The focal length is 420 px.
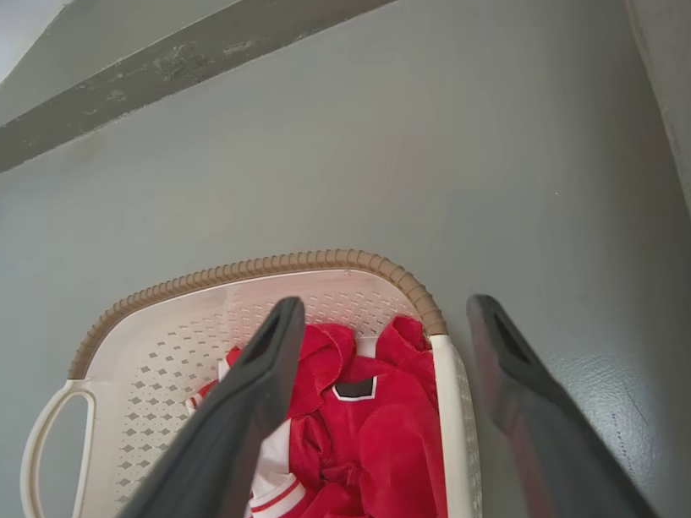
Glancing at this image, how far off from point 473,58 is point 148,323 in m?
0.398

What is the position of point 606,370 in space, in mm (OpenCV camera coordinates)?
(182, 77, 272)

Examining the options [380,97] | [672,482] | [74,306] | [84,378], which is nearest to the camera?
[672,482]

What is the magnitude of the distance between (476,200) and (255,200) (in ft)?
0.879

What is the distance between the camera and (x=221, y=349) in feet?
1.250

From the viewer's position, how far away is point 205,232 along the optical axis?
21.10 inches

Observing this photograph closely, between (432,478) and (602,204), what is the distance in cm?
24.1

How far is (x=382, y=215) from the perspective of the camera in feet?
1.349

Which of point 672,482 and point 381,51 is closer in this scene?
point 672,482

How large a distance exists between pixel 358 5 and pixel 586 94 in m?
0.289

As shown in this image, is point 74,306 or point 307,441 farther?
point 74,306

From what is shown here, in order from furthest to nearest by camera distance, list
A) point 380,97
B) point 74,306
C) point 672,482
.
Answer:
point 74,306, point 380,97, point 672,482

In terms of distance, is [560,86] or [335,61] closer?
[560,86]

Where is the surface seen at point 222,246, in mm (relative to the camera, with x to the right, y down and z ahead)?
(-147, -15, 509)

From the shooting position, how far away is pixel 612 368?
27.0cm

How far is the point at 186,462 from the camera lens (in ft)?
0.218

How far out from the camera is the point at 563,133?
34.6 cm

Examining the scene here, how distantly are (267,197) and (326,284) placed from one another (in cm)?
23.7

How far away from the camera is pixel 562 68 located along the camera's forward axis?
1.207 ft

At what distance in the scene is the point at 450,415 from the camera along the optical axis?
0.559ft

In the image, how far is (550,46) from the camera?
0.382 m

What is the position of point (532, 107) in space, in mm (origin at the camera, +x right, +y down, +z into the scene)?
(170, -138, 369)

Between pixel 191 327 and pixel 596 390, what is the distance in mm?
320
